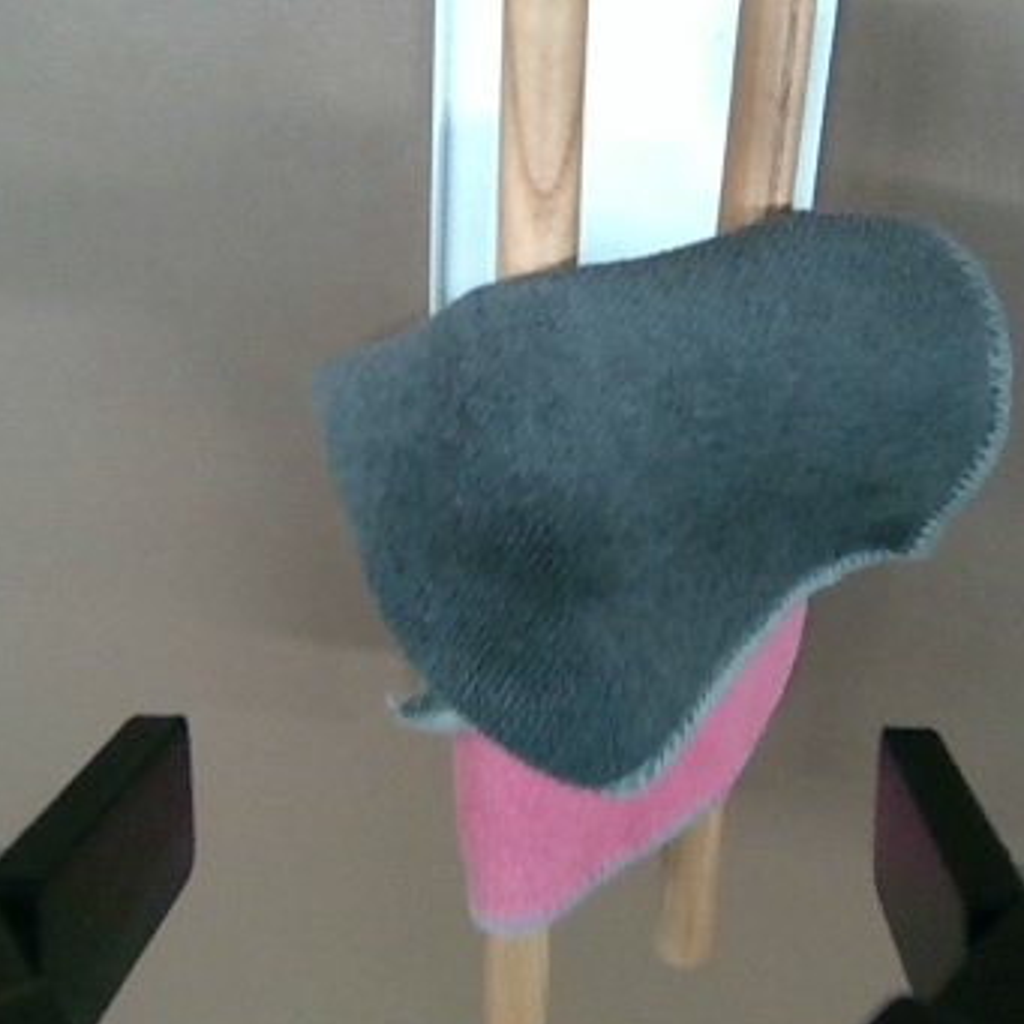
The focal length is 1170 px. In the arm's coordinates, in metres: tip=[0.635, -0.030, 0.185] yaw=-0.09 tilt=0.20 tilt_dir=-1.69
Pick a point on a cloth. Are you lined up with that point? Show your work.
Cloth: at (677, 484)
Where the gripper would land: (555, 604)
Gap right in the image ≈ 0.022 m
Gap up in the image ≈ 0.020 m
Image right, in the arm's axes = (cos(yaw), sin(yaw)) = (cos(-0.09), sin(-0.09)) = (0.996, -0.090)
Image up, in the arm's axes = (-sin(yaw), cos(yaw)) = (0.090, 0.996)
Move = gap right × image right + gap up × image up = 0.022 × (0.996, -0.090) + 0.020 × (0.090, 0.996) = (0.024, 0.018) m
Target = tip + move = (0.635, -0.030) + (0.024, 0.018) = (0.659, -0.012) m
Length of the move = √(0.024² + 0.018²) = 0.030 m
Lined up (within 0.02 m)? 0.030 ≥ 0.02, so no
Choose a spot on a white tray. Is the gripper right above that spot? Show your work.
White tray: at (644, 64)
Where the gripper would land: (555, 604)
Gap right in the image ≈ 0.020 m
Gap up in the image ≈ 0.090 m
Image right, in the arm's axes = (cos(yaw), sin(yaw)) = (cos(-0.09), sin(-0.09)) = (0.996, -0.090)
Image up, in the arm's axes = (-sin(yaw), cos(yaw)) = (0.090, 0.996)
Move = gap right × image right + gap up × image up = 0.020 × (0.996, -0.090) + 0.090 × (0.090, 0.996) = (0.028, 0.088) m
Target = tip + move = (0.635, -0.030) + (0.028, 0.088) = (0.663, 0.058) m
Length of the move = √(0.028² + 0.088²) = 0.092 m
Lined up (within 0.02 m)? 0.092 ≥ 0.02, so no
